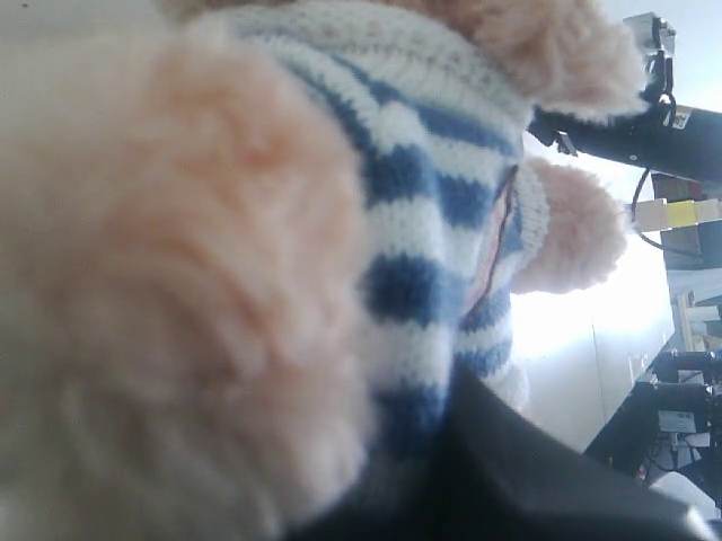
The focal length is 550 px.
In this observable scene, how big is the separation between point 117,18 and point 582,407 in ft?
2.35

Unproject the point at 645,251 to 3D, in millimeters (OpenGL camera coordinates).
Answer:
(789, -18, -1539)

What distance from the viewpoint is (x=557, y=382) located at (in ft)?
2.18

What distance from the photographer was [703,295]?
3.23 m

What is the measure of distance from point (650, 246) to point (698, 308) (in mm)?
1878

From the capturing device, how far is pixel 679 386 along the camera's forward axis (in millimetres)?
1132

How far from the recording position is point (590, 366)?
0.81 m

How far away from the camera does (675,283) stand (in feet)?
11.08

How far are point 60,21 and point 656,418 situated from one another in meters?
1.26

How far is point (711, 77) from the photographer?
4.753 feet

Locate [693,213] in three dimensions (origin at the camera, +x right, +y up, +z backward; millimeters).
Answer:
(828, 79, -1390)

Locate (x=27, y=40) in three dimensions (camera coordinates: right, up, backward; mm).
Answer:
(-114, 71, -193)

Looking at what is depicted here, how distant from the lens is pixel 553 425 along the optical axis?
623 mm

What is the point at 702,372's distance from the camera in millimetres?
1623

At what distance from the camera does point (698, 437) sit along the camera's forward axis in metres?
1.13
